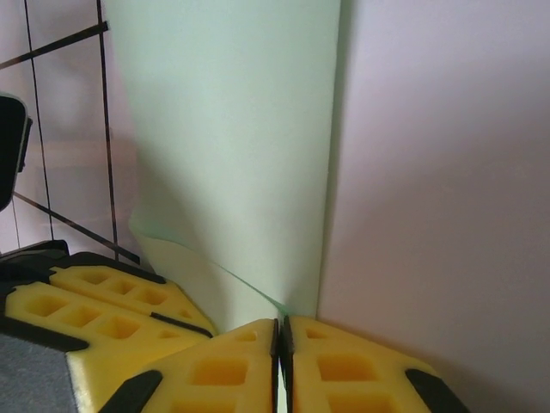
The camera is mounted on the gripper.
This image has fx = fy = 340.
(1) Which one is closer to the lens, the paper seen at (232, 129) or the spot at pixel (18, 89), in this image?
Solution: The paper seen at (232, 129)
(2) Any idea how far the spot at pixel (280, 266) is from the paper seen at (232, 129)?
Solution: 43 mm
(3) Quick one: depth of the spot at pixel (413, 255)?
Solution: 71 mm
(4) How far off is the spot at pixel (280, 266) from whoever took this picture?
Solution: 97 mm
